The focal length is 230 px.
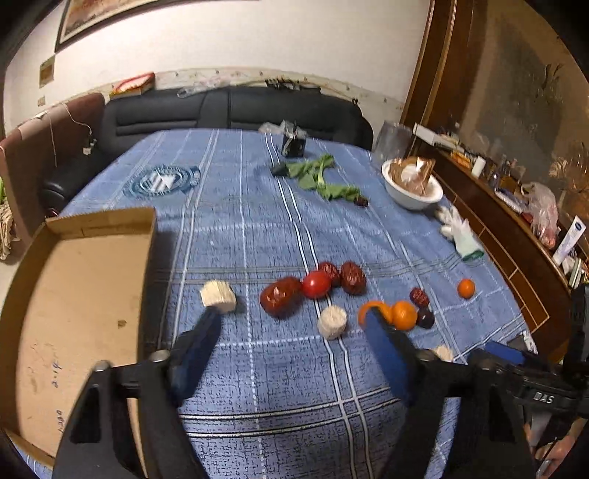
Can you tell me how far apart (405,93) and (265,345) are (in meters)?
1.852

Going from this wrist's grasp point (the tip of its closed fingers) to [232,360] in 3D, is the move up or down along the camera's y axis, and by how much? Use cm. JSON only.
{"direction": "down", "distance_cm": 6.2}

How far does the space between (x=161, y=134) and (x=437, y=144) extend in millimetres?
1110

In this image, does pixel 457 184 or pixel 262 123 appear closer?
pixel 457 184

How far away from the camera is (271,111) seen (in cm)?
113.5

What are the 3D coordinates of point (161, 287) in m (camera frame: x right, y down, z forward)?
(-0.141, 0.042, 0.209)

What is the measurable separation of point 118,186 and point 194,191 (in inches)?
6.52

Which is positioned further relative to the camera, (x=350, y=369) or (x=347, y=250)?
(x=347, y=250)

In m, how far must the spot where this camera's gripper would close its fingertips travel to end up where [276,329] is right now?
0.087

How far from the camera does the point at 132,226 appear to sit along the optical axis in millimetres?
243

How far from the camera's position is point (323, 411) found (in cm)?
15.1

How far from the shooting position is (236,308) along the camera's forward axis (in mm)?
213

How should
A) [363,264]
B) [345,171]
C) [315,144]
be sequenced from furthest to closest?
[315,144], [345,171], [363,264]

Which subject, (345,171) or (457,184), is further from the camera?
(457,184)

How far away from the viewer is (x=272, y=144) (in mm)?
562

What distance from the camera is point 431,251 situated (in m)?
0.340

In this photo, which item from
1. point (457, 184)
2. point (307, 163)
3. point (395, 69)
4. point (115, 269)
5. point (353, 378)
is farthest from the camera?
point (395, 69)

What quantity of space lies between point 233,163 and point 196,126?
37.82 inches

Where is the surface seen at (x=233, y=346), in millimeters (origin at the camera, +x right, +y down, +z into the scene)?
(-53, 88, 183)

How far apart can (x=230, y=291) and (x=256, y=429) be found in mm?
124

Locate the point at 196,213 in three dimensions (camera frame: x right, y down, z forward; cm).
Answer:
(-14.1, -4.9, 30.4)

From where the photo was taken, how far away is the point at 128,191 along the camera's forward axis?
0.318 m

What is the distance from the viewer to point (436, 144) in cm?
82.2

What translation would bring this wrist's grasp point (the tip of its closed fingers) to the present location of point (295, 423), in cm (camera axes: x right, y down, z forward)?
(0.2, 10.4, 1.0)

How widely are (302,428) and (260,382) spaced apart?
0.174 feet

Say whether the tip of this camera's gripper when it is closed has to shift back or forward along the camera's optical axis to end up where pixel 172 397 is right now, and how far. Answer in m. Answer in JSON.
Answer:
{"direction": "back", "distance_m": 0.074}

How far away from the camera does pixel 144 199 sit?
31.0 centimetres
